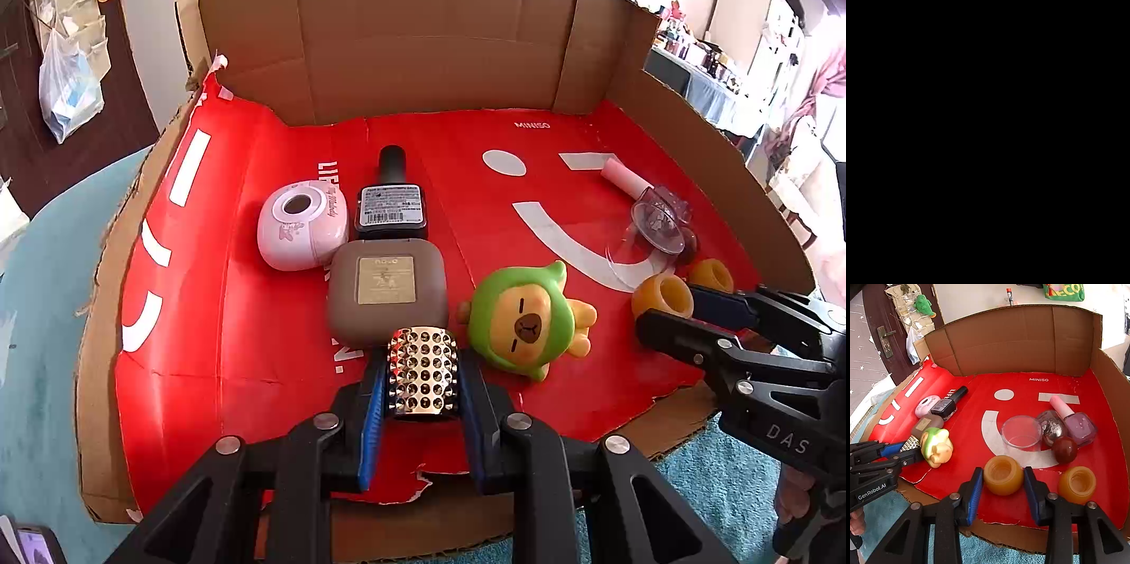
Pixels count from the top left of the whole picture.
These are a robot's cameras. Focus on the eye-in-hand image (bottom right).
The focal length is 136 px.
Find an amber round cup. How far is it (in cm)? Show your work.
Location: (1003, 475)
Endpoints: (1003, 455), (1003, 496)
Span in pixels = 496 - 455 = 41 px
Actual span ≈ 3.6 cm
Depth = focal length × actual span / span in pixels = 136 × 3.6 / 41 = 11.9 cm
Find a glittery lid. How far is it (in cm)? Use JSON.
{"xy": [1051, 427], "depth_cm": 12.7}
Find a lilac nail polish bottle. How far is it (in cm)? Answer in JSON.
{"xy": [1079, 427], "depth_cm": 12.7}
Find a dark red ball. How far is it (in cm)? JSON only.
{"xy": [1064, 449], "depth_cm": 11.5}
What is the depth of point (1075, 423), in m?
0.131
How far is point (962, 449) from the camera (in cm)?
16.0
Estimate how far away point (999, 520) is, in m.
0.098
